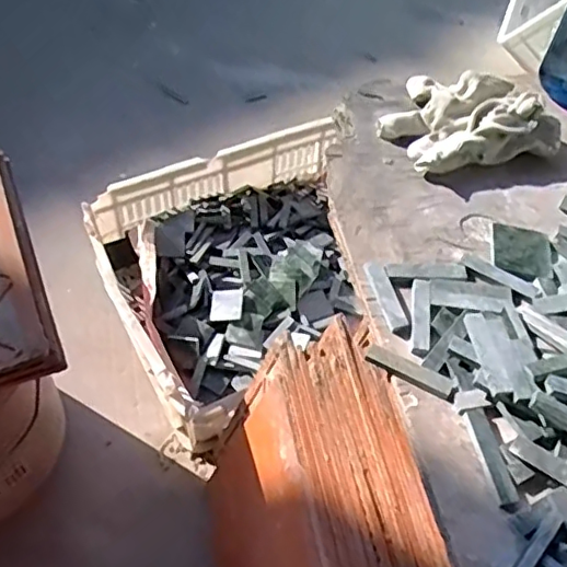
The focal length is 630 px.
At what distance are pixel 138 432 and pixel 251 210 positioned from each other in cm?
36.5

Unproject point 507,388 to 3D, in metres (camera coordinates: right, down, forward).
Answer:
(0.145, 0.068, 0.414)

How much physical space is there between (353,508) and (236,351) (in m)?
0.36

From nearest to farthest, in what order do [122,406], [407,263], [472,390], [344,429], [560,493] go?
1. [560,493]
2. [472,390]
3. [407,263]
4. [344,429]
5. [122,406]

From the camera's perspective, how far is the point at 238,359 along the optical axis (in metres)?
0.88

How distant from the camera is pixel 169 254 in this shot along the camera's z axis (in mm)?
900

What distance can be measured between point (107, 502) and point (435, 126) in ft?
2.08

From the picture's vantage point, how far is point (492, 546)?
15.09 inches

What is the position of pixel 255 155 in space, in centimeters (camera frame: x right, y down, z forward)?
(-4.2, -19.1, 94.8)

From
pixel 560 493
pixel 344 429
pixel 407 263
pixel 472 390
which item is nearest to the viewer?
pixel 560 493

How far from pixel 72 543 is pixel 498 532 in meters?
0.64

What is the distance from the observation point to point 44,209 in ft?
3.39

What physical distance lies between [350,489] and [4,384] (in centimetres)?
31.6

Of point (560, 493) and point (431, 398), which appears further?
point (431, 398)

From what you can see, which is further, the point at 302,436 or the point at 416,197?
the point at 302,436

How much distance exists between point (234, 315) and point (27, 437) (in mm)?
331

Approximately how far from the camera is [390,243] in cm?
50.7

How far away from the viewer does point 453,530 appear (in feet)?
1.28

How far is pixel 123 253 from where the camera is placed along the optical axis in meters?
0.92

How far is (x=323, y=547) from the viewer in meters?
0.55

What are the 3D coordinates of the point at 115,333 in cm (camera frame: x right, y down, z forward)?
(-23.9, 7.1, 90.0)

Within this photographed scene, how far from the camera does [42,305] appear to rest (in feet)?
1.82

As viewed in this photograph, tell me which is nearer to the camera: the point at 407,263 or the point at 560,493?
the point at 560,493
